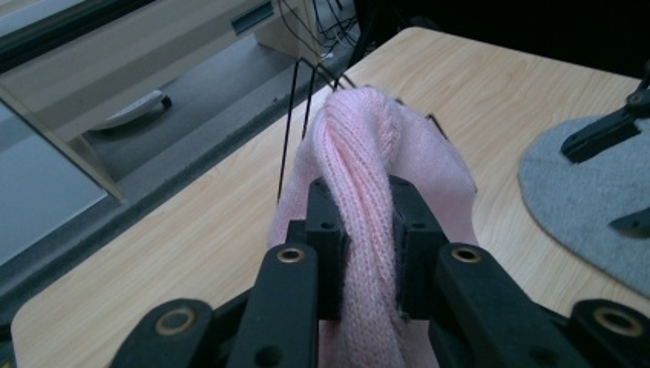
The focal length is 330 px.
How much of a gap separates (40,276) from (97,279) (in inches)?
44.64

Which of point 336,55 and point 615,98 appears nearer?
point 615,98

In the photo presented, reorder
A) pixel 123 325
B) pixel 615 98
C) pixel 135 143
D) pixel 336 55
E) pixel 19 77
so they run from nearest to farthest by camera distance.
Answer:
1. pixel 123 325
2. pixel 615 98
3. pixel 19 77
4. pixel 135 143
5. pixel 336 55

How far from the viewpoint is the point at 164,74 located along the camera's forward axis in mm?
1296

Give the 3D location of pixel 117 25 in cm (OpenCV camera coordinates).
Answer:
(-70.4, -53.6, 111.3)

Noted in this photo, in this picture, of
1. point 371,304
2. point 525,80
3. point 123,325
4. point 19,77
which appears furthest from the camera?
point 19,77

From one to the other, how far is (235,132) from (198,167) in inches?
9.36

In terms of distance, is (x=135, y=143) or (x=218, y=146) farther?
(x=135, y=143)

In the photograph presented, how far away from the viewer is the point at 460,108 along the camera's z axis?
0.492m

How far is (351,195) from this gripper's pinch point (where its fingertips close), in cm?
2.2

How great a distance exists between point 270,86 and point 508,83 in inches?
54.54

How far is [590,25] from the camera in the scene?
3.603ft

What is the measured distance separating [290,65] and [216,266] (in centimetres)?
161.4

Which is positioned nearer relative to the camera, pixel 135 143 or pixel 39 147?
pixel 39 147

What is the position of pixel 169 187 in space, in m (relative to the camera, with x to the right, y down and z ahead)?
(-0.652, 0.015, 1.383)

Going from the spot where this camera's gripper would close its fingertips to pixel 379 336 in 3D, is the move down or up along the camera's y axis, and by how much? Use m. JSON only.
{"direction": "down", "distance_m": 0.030}

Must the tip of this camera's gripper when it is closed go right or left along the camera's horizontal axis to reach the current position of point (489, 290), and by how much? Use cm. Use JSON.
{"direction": "right", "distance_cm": 2.1}

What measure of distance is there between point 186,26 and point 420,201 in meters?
1.436

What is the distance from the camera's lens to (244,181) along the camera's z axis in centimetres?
48.3

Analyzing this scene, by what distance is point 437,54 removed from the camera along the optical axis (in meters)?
0.591

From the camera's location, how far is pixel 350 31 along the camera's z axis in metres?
1.958

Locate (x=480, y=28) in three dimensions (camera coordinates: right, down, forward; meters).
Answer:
(0.643, -0.647, 1.372)

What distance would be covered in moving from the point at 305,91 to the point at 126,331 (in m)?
1.423

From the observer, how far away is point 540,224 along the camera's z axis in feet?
1.149

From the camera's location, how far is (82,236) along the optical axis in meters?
1.302

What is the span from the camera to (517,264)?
1.087ft

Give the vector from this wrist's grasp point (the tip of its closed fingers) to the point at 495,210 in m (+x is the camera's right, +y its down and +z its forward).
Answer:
(0.182, 0.023, 0.260)
